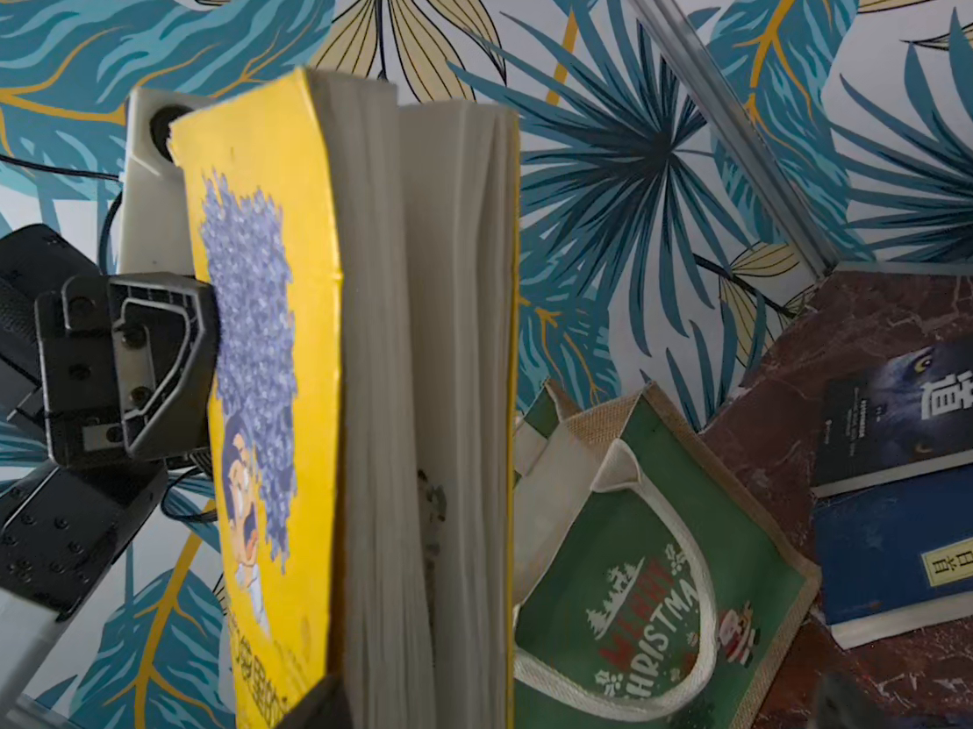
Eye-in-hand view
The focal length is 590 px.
Q1. When passing the white handle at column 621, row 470 over to the yellow book at column 353, row 200, does the object travel rightward in the photo?
A1. no

Q2. Seen from behind a backlit sign showing this photo, does the navy book at column 955, row 543 appear to the right or left of the yellow book at column 353, row 200?
A2. left

Q3. Which side of the navy book at column 955, row 543 would I tap, right or left as seen in the image, to move it farther from the white handle?
A3. left

Q4. Of the yellow book at column 353, row 200 and the white handle, is the white handle the one that isn't nearer the camera?
A4. yes

Q5. Taking the top-left corner as the origin, which would have the maximum y pixel coordinate, the white handle or the yellow book at column 353, row 200?
A5. the white handle

